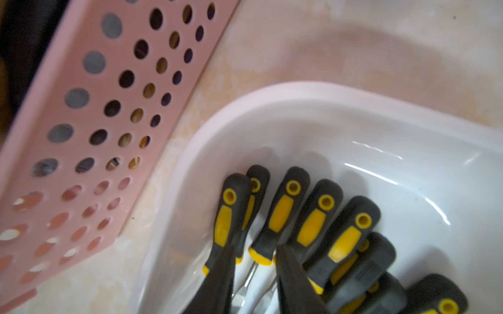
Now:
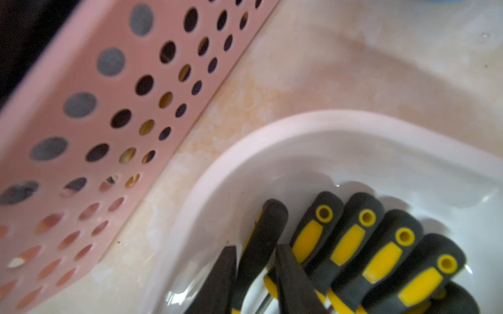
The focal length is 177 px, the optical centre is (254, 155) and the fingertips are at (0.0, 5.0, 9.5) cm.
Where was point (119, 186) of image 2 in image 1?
[123, 167]
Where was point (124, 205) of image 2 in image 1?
[131, 185]
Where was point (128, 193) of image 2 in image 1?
[133, 174]
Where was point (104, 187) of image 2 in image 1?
[110, 167]
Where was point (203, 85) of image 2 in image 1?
[183, 75]
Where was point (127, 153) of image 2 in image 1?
[126, 138]
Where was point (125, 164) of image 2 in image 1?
[125, 148]
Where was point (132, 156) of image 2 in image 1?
[130, 141]
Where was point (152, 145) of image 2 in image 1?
[146, 131]
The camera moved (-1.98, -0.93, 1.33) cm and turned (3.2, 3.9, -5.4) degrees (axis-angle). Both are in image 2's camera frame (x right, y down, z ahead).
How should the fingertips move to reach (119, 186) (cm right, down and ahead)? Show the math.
Match in image 1: (123, 167)
Lens distortion: small
With the camera's turn undone = (123, 167) rotated by (-3.2, -3.9, 5.4) degrees = (102, 164)
Disparity in y = 164 - 186 = -22 px
Pixels from centre = 164 - 155 = 9 px
Depth = (focal length · move down - pixels from centre · move ahead) / disparity = (177 · (-0.93) - 9 · 1.33) / (-22) = (-164.61 - 11.97) / (-22) = -176.58 / (-22) = 8.0 cm
Right of the camera = (x - centre x) · depth / focal length = (119 - 254) · 8.0 / 177 = -6.1 cm
Down from the camera = (y - centre y) · depth / focal length = (186 - 155) · 8.0 / 177 = 1.4 cm
From the fingertips = (right, down, depth) - fingertips = (-6.1, 1.4, 8.0) - (0.0, 5.0, 9.5) = (-6.1, -3.6, -1.5) cm
If I closed now, would that point be between the fingertips? no
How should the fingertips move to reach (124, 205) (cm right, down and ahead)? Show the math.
Match in image 1: (131, 185)
Lens distortion: small
With the camera's turn undone = (131, 185) rotated by (-3.2, -3.9, 5.4) degrees = (108, 184)
Disparity in y = 184 - 205 = -21 px
Pixels from centre = 184 - 155 = 29 px
Depth = (focal length · move down - pixels from centre · move ahead) / disparity = (177 · (-0.93) - 29 · 1.33) / (-21) = (-164.61 - 38.57) / (-21) = -203.18 / (-21) = 9.7 cm
Right of the camera = (x - centre x) · depth / focal length = (124 - 254) · 9.7 / 177 = -7.1 cm
Down from the camera = (y - centre y) · depth / focal length = (205 - 155) · 9.7 / 177 = 2.7 cm
From the fingertips = (right, down, depth) - fingertips = (-7.1, 2.7, 9.7) - (0.0, 5.0, 9.5) = (-7.1, -2.3, 0.2) cm
If I closed now, would that point be between the fingertips? no
